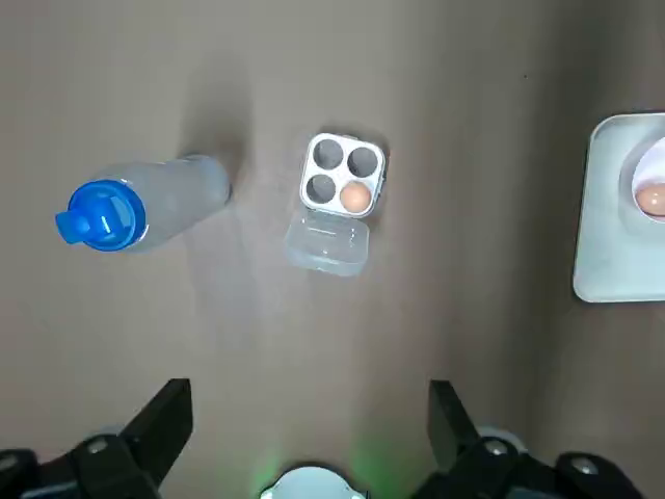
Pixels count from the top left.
- I'd like the distance from the camera to the bottle at pixel <144, 203>. No need to be exact. Don't use digits.
- thirty-seven centimetres
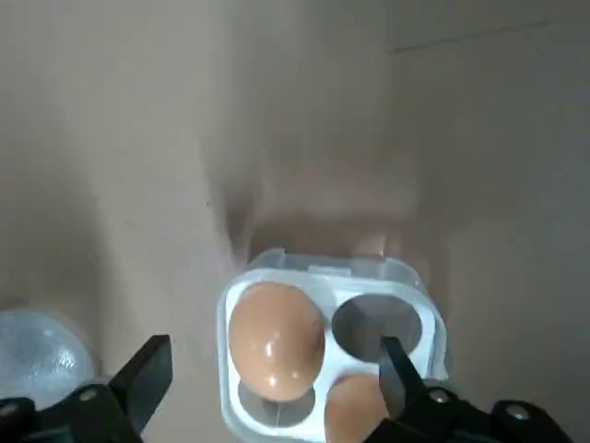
- I'd like the distance from the camera to the egg holder at pixel <322, 272>. No need to be exact. Don't use digits.
- sixteen centimetres
